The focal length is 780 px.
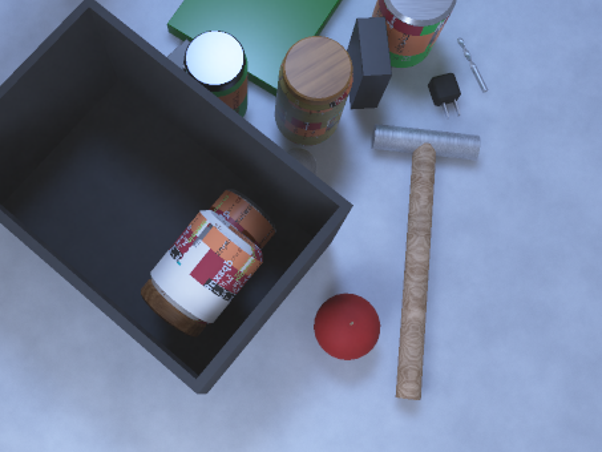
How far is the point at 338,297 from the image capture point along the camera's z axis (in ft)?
2.509

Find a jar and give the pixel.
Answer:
(201, 273)

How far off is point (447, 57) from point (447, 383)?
0.353 meters

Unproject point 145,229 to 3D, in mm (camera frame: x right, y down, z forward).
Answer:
(-163, 4, 806)

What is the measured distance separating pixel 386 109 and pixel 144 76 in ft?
0.883

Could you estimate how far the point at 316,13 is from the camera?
851 mm

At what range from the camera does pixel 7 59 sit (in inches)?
32.96

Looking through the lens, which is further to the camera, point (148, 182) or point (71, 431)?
point (148, 182)

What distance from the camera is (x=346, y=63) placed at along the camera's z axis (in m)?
0.721

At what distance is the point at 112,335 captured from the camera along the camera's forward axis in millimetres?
784

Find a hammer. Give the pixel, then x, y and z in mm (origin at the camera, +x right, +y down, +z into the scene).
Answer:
(419, 235), at (120, 10, 803)

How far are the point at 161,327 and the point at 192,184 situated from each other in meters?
0.154

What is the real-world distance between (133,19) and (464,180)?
1.330 ft

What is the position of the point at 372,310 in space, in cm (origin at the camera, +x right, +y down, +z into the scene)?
(6.9, 8.1, 76.1)

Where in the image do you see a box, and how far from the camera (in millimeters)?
(368,63), 767 millimeters

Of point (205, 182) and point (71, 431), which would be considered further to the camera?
point (205, 182)

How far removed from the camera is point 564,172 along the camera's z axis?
0.855 m

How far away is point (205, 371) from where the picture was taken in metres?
0.618

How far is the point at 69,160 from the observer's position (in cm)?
81.6
